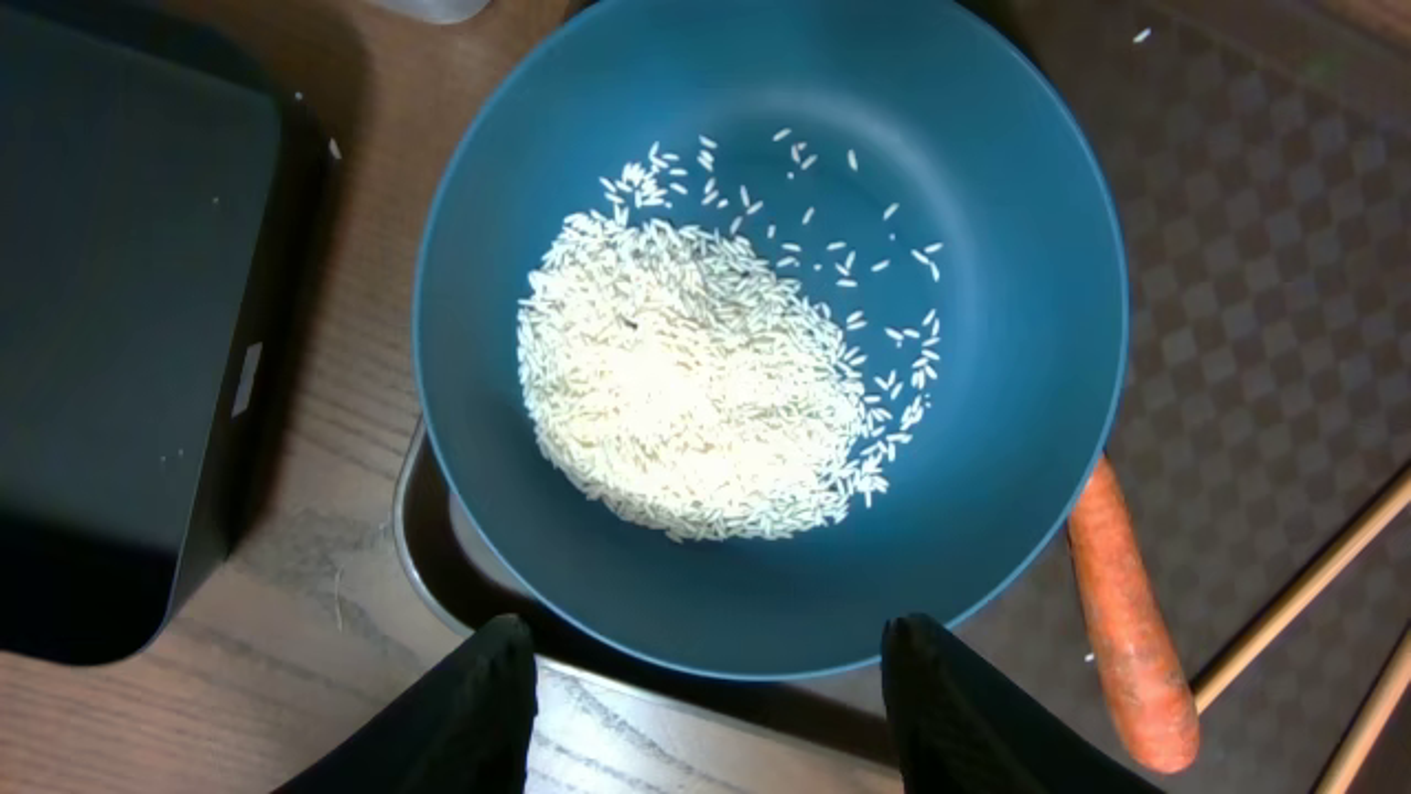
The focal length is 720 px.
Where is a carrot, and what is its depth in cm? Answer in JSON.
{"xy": [1138, 664], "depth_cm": 25.1}
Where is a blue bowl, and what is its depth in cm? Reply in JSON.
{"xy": [894, 80], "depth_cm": 21.4}
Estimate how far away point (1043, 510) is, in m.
0.216
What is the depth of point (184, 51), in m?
0.218
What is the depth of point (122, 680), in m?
0.251
